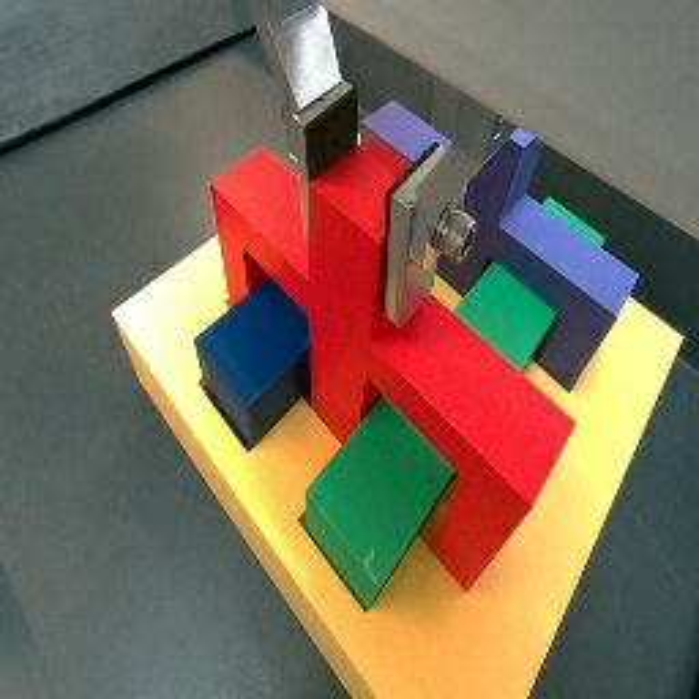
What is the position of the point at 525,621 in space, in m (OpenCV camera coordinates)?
(0.074, 0.082, 0.170)

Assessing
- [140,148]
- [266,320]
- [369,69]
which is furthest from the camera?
[369,69]

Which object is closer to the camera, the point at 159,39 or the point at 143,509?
the point at 143,509

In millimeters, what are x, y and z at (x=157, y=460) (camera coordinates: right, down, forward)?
(-107, 48, 246)

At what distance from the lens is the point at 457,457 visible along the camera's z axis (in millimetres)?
136

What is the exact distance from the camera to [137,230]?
1.074 ft

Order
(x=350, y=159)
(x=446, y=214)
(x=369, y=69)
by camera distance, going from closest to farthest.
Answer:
1. (x=446, y=214)
2. (x=350, y=159)
3. (x=369, y=69)

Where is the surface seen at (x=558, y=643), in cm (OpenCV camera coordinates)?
(11.2, 11.4, 21.8)

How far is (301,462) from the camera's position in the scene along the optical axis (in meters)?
0.194

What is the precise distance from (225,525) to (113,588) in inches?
2.29

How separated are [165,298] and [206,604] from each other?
4.79 inches

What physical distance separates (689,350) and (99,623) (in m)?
0.397

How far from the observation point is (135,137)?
37.9 cm

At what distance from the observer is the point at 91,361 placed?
10.69 inches

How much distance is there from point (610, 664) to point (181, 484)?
238 mm

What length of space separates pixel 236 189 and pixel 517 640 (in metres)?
0.179

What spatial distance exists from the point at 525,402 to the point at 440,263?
0.412ft

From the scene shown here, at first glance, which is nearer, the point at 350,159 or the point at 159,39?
the point at 350,159

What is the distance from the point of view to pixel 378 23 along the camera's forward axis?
3.32 inches

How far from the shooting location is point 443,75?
0.080 m

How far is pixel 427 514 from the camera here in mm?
161

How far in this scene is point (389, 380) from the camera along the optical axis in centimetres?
14.6

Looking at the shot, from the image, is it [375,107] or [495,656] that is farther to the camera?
[375,107]
